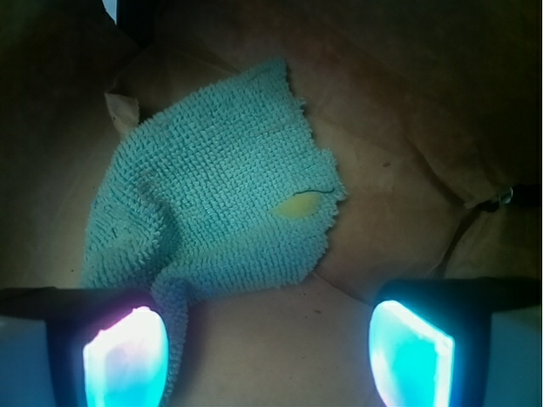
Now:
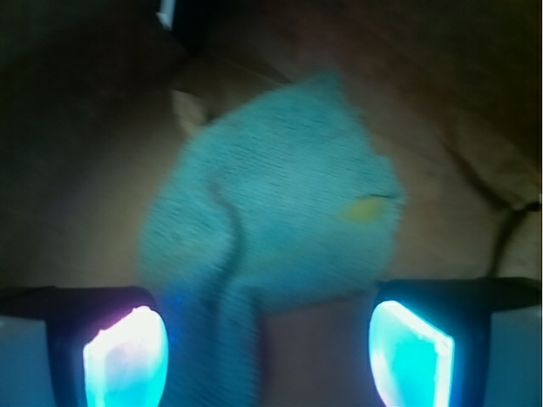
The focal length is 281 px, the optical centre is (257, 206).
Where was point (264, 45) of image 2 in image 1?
[207, 33]
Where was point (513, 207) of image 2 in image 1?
[466, 205]
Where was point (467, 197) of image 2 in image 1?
[422, 191]
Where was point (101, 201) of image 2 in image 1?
[63, 192]
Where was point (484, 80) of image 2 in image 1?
[431, 66]
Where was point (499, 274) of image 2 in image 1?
[446, 273]
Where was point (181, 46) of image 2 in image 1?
[130, 38]
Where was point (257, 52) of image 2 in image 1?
[202, 41]
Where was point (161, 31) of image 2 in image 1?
[107, 26]
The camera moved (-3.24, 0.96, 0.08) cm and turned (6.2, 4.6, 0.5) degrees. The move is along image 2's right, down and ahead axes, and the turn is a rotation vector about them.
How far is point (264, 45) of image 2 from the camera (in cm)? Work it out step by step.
Match in image 1: (207, 33)
Lens distortion: too large to triangulate
Estimated depth ~ 11.5 cm
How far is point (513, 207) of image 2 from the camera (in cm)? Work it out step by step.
Match in image 1: (466, 205)
Lens distortion: too large to triangulate
Estimated depth ~ 10.0 cm
